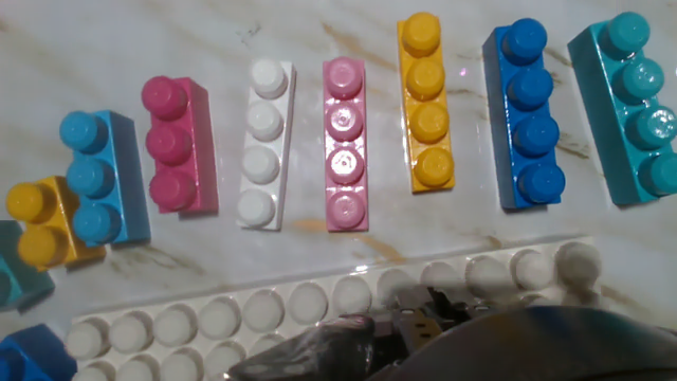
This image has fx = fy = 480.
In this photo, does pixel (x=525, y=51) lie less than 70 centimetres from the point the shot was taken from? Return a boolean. True
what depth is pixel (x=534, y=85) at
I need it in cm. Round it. 32 centimetres.
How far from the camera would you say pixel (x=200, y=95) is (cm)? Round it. 36 centimetres.
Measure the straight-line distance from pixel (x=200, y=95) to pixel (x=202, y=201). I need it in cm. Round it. 8 centimetres.
